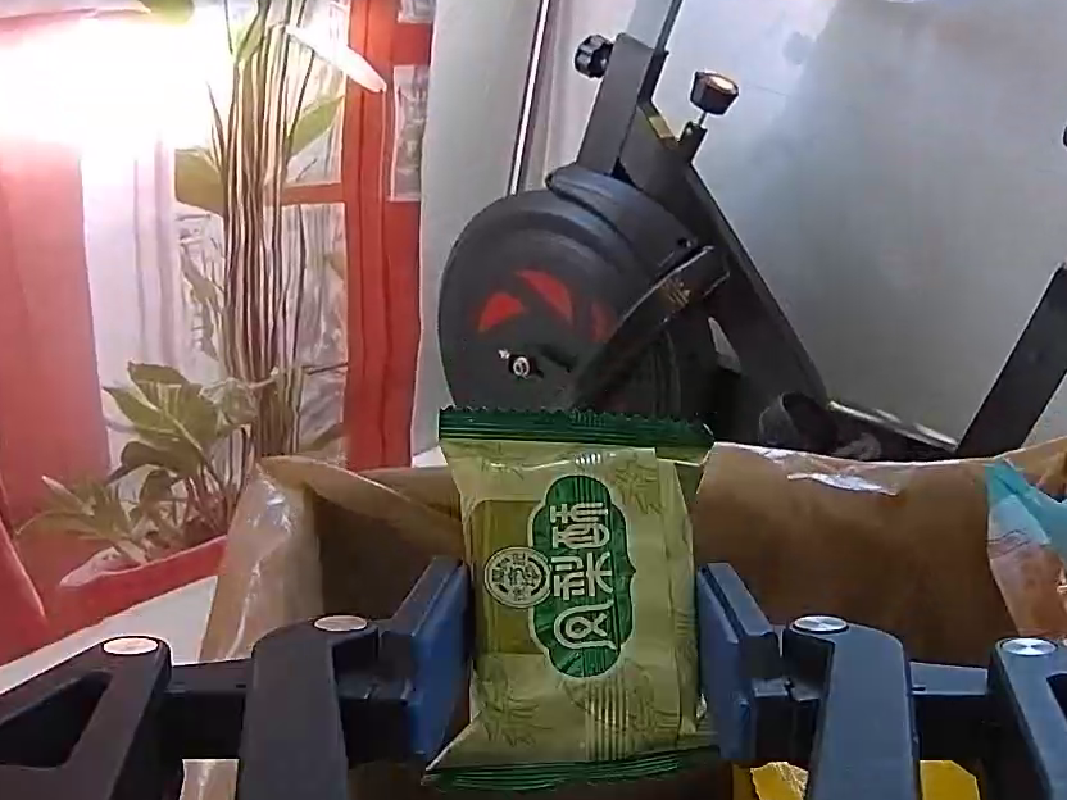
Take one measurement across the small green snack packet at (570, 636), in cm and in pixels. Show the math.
True span ~ 5.5 cm
Edge pixels: (569, 781), (573, 411)
Apparent span = sqrt((573 - 569)**2 + (781 - 411)**2) = 370 px
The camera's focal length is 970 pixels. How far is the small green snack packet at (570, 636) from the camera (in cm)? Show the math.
Depth = focal length * true span / apparent span = 970 * 5.5 / 370 = 14.4 cm
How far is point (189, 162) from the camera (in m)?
0.797
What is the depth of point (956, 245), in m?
1.191
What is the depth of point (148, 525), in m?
0.891
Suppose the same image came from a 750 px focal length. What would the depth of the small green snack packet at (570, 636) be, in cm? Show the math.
Depth = focal length * true span / apparent span = 750 * 5.5 / 370 = 11.1 cm
